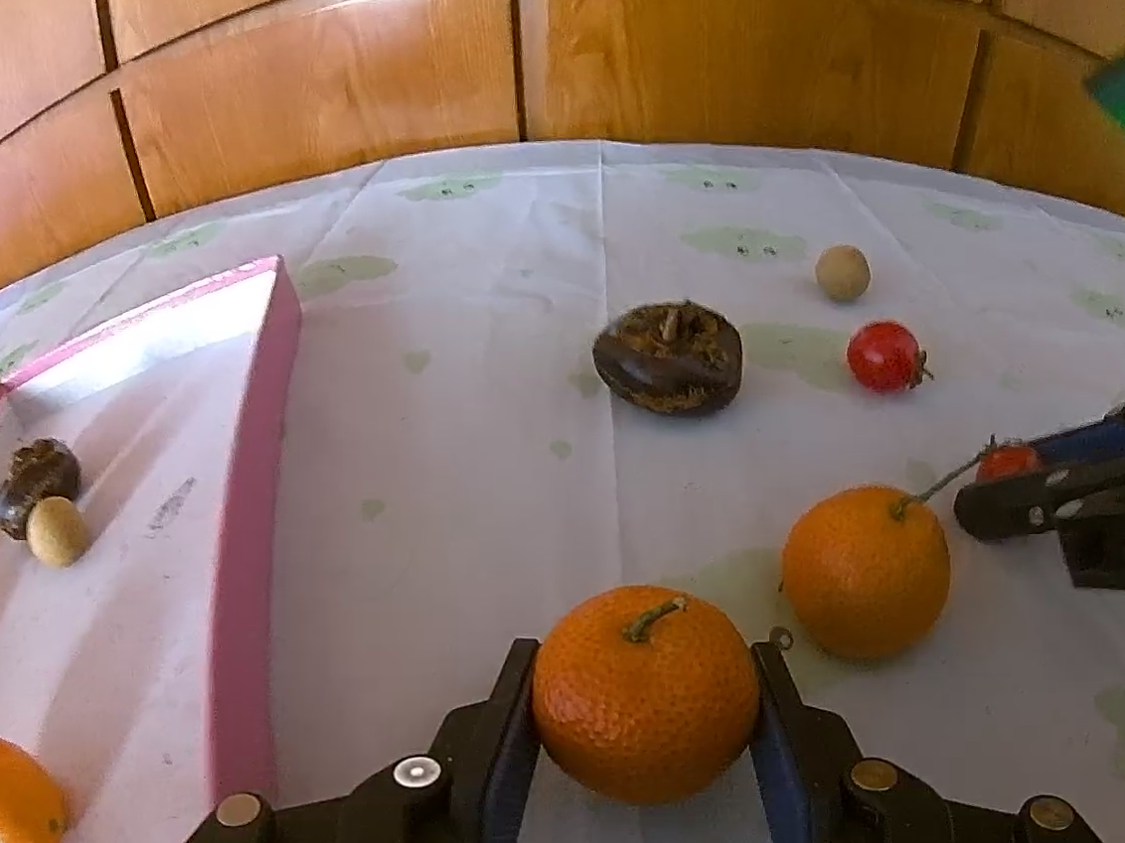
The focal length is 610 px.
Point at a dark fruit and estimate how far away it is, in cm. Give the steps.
Pixel: (672, 356)
Opposite edges: (593, 358), (741, 358)
Size in the image = 741 − 593 = 148 px
Actual size ≈ 4.8 cm
Depth = focal length × actual size / size in the image = 610 × 4.8 / 148 = 19.8 cm
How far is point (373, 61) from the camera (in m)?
0.350
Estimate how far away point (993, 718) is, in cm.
12.9
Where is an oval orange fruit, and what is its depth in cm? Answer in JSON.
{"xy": [644, 683], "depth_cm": 8.8}
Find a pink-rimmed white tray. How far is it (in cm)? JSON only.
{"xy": [158, 415], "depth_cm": 19.0}
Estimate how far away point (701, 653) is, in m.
0.092
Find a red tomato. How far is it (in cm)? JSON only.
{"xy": [882, 356], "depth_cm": 20.6}
